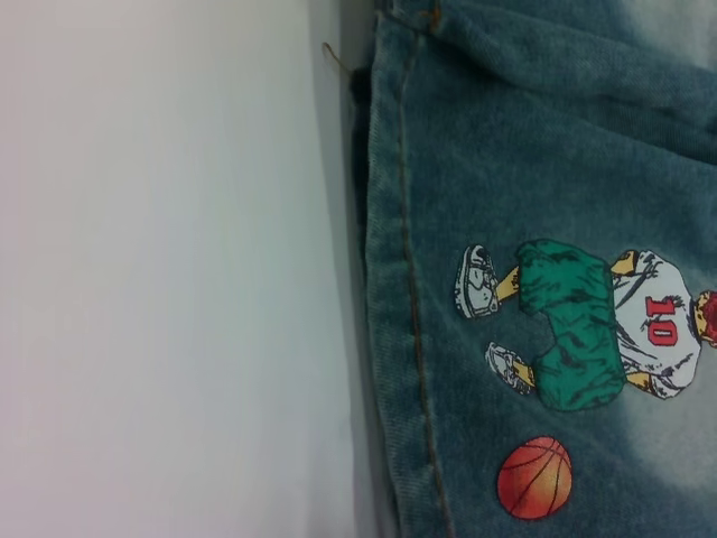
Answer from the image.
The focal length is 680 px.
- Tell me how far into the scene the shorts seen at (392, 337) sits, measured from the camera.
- 19.7 centimetres.
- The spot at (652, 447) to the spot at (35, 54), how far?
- 24.3 centimetres.
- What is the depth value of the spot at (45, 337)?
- 14.5 centimetres.
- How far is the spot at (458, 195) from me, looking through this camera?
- 21.9 centimetres.
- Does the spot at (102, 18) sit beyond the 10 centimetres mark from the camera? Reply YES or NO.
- YES.
